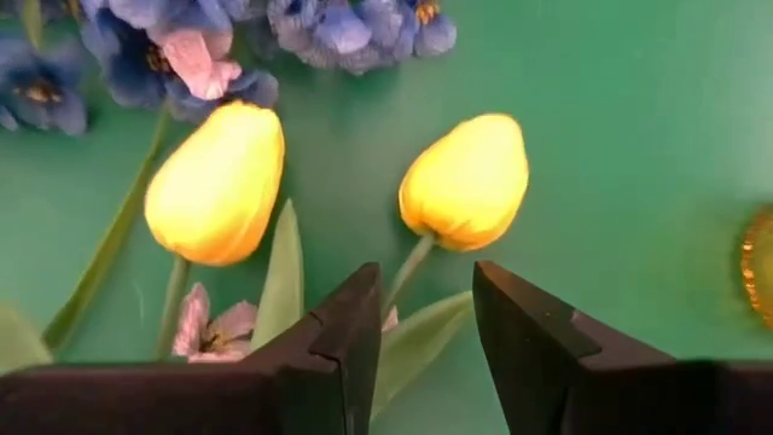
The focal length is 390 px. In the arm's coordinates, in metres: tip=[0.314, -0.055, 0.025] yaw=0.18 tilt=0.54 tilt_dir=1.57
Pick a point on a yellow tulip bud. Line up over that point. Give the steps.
Yellow tulip bud: pixel (465, 181)
Spot straight below the gripper: (407, 281)
Gap right in the picture ~ 0.015 m
Gap up in the picture ~ 0.030 m
Picture right, in the arm's axes = (cos(yaw), sin(yaw)) = (cos(0.18), sin(0.18)) = (0.984, 0.179)
Picture up, in the arm's axes = (-sin(yaw), cos(yaw)) = (-0.179, 0.984)
Move = gap right * picture right + gap up * picture up = 0.015 * (0.984, 0.179) + 0.030 * (-0.179, 0.984) = (0.009, 0.032) m
Target = tip + move = (0.314, -0.055) + (0.009, 0.032) = (0.323, -0.023) m
Length of the move = sqrt(0.009**2 + 0.032**2) = 0.033 m
Lined up before moving (within 0.02 m)? 0.033 >= 0.02, so no
